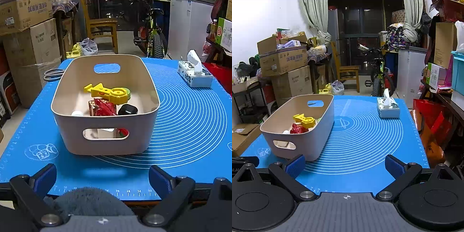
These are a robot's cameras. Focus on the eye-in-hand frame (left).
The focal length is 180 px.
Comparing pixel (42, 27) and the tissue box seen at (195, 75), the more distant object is pixel (42, 27).
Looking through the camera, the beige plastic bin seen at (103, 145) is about 33.8 centimetres away.
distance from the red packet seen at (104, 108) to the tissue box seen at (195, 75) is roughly 38.5 centimetres
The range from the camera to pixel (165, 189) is 10.6 centimetres.
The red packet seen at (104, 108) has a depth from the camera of 38.3 centimetres.
